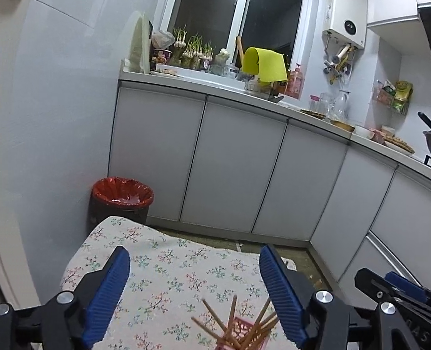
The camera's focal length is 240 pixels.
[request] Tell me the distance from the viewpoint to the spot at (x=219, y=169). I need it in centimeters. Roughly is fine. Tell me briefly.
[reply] The z-distance from the camera to the spot at (x=219, y=169) is 115 cm.
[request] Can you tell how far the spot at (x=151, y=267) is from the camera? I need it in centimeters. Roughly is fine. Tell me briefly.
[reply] In camera coordinates, the spot at (x=151, y=267) has a depth of 55 cm.
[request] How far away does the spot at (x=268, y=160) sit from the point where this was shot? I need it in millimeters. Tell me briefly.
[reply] Along the camera's viewing axis, the spot at (x=268, y=160) is 1159 mm out.
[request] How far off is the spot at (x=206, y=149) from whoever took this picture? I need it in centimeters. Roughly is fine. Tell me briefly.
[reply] Along the camera's viewing axis, the spot at (x=206, y=149) is 111 cm out.
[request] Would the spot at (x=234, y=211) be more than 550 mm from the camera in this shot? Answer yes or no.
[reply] yes
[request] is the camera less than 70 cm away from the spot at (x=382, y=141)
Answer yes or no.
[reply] no
